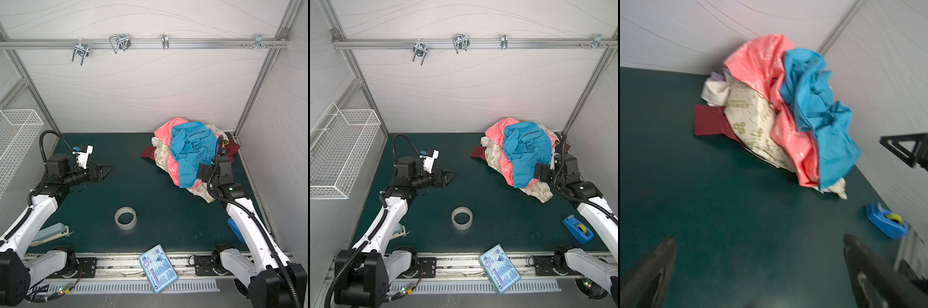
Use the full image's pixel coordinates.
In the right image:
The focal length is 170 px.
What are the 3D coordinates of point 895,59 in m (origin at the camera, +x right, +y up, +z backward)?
(0.422, 0.309, -0.635)

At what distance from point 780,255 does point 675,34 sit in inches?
19.64

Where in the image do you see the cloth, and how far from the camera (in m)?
[755,64], 0.405 m

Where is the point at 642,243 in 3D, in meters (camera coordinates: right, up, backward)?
(-0.187, -0.119, -0.231)

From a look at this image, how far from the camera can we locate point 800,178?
42.9 centimetres

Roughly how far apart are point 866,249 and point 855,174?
69.1cm

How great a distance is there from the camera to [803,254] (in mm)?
380

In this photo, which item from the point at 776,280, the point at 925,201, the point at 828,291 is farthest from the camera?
the point at 925,201

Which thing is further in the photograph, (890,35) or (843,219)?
(890,35)

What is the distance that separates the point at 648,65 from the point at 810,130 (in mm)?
409

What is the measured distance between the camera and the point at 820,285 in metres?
0.37

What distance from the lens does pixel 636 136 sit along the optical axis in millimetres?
298

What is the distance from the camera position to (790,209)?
42.5cm

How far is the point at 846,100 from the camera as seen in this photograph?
0.77 m

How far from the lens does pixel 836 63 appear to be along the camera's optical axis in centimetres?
76.4

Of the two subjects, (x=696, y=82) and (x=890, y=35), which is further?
(x=890, y=35)

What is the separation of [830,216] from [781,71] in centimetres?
37.9

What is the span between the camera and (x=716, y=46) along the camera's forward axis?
0.46 metres
